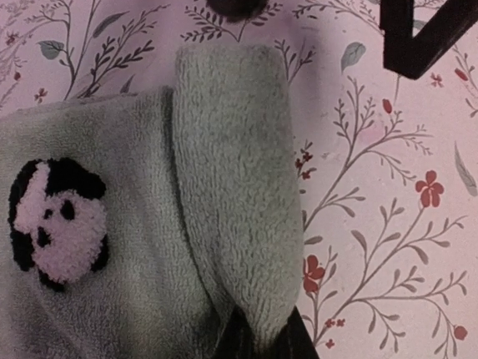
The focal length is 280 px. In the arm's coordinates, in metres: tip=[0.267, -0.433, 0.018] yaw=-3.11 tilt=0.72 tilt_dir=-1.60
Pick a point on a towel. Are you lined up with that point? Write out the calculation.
Towel: at (151, 221)
Going straight down, the gripper lands at: (265, 315)
Offset right in the picture ≈ -0.041 m
Offset up in the picture ≈ 0.033 m
Picture right, in the arm's axes = (cos(yaw), sin(yaw)) = (cos(-3.11), sin(-3.11)) = (-1.000, -0.032)
Picture up, in the arm's axes = (-sin(yaw), cos(yaw)) = (0.032, -1.000)
Move = offset right × picture right + offset up × picture up = -0.041 × (-1.000, -0.032) + 0.033 × (0.032, -1.000) = (0.042, -0.032) m
Goal = tip + move = (0.267, -0.433) + (0.042, -0.032) = (0.309, -0.465) m
Length of the move = √(0.042² + (-0.032)²) = 0.053 m
Lined up (within 0.02 m)? 0.053 ≥ 0.02, so no
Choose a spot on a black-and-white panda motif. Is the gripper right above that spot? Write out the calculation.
Black-and-white panda motif: at (56, 220)
Going straight down, the gripper lands at: (265, 315)
Offset right in the picture ≈ -0.086 m
Offset up in the picture ≈ 0.031 m
Picture right, in the arm's axes = (cos(yaw), sin(yaw)) = (cos(-3.11), sin(-3.11)) = (-1.000, -0.032)
Picture up, in the arm's axes = (-sin(yaw), cos(yaw)) = (0.032, -1.000)
Move = offset right × picture right + offset up × picture up = -0.086 × (-1.000, -0.032) + 0.031 × (0.032, -1.000) = (0.087, -0.028) m
Goal = tip + move = (0.267, -0.433) + (0.087, -0.028) = (0.354, -0.461) m
Length of the move = √(0.087² + (-0.028)²) = 0.091 m
Lined up (within 0.02 m)? 0.091 ≥ 0.02, so no
